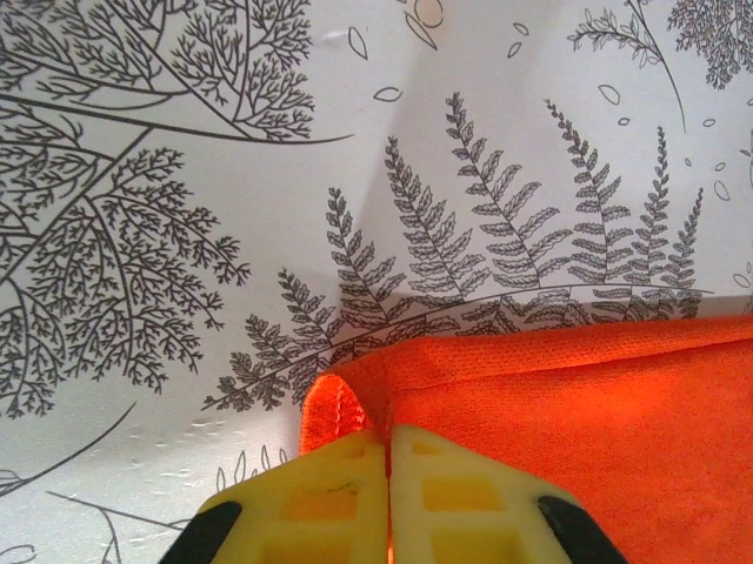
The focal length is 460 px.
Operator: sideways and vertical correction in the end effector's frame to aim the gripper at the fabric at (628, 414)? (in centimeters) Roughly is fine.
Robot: right by 8 cm, then down by 3 cm
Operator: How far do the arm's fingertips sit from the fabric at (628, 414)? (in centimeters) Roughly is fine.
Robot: ~9 cm
